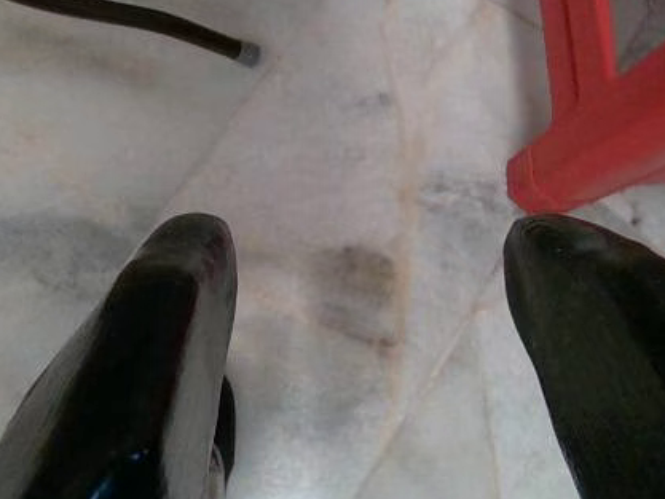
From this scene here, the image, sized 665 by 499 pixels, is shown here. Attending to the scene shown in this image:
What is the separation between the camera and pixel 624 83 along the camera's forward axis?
535mm

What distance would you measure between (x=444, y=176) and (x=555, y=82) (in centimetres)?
14.8

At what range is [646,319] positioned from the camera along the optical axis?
0.07m

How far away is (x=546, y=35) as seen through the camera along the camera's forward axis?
63.8cm

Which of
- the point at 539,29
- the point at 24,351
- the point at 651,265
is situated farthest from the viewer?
the point at 539,29

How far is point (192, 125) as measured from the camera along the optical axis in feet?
2.24

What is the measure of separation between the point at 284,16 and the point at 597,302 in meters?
0.69

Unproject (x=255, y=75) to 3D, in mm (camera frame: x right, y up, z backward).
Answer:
(-84, 191, -698)

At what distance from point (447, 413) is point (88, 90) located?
0.51 m

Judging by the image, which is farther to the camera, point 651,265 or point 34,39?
point 34,39

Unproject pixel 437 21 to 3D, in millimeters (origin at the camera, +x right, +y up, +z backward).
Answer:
(120, 260, -731)

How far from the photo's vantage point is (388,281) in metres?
0.69

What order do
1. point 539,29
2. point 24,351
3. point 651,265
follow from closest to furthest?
point 651,265 < point 24,351 < point 539,29

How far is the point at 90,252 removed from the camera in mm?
653

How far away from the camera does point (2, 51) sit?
0.67 m

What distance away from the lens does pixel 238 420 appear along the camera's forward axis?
0.66 meters

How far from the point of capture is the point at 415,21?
72.8 cm

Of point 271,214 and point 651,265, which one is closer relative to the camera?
point 651,265

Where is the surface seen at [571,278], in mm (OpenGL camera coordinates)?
(29, -3, -83)

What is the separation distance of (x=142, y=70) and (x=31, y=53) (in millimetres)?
125

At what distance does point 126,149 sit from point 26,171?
107 millimetres

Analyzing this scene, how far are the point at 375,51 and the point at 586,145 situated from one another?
25.4cm

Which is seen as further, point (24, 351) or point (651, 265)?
point (24, 351)
